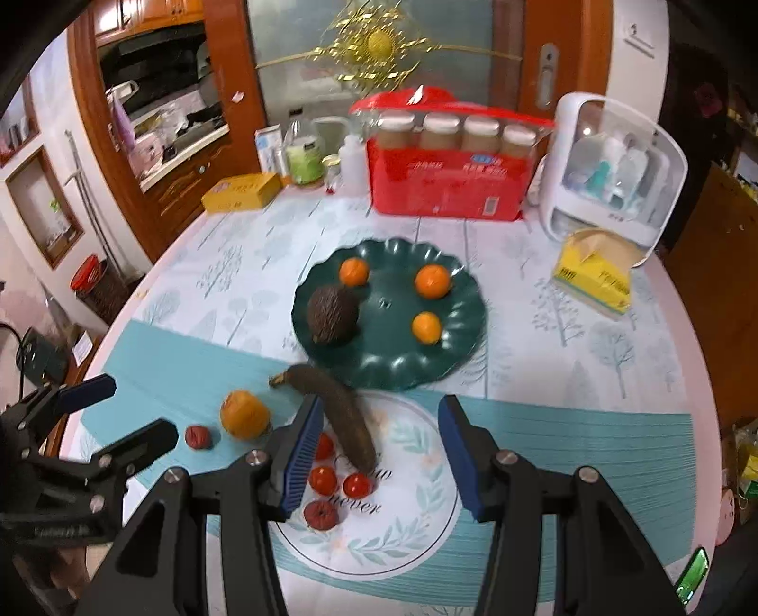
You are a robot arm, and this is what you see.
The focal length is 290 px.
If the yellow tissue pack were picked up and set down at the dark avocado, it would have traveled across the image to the left.
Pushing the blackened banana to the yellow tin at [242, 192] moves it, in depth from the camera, farther
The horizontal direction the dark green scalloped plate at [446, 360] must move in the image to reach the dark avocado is left.
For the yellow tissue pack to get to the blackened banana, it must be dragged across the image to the left.
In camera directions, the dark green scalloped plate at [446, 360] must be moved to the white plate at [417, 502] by 3.6 cm left, 13.3 cm down and 6.8 cm back.
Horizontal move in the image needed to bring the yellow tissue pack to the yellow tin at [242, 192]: left.
